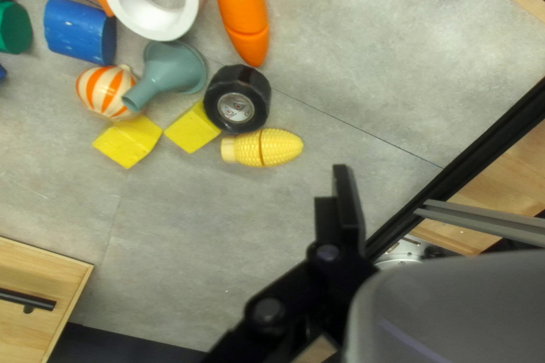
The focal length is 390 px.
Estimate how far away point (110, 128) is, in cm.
36.3
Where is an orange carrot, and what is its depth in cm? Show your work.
Pixel: (245, 20)
Edge pixels: (223, 24), (267, 16)
Apparent size = sqrt((267 - 223)^2 + (24 - 16)^2) = 45 px
True size ≈ 3.4 cm
Depth = focal length * true size / apparent size = 390 * 3.4 / 45 = 29.5 cm
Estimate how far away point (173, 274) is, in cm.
59.4
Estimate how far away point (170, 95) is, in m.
0.364
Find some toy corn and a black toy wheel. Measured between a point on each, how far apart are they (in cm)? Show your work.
Toy corn: pixel (264, 148), depth ≈ 36.7 cm
Black toy wheel: pixel (237, 107), depth ≈ 34.0 cm
Offset in the image plane ≈ 3.9 cm
Depth offset = 36.7 - 34.0 = 2.7 cm
Total distance = sqrt(offset in the image plane^2 + depth offset^2) = sqrt(3.9^2 + 2.7^2) = 4.7 cm
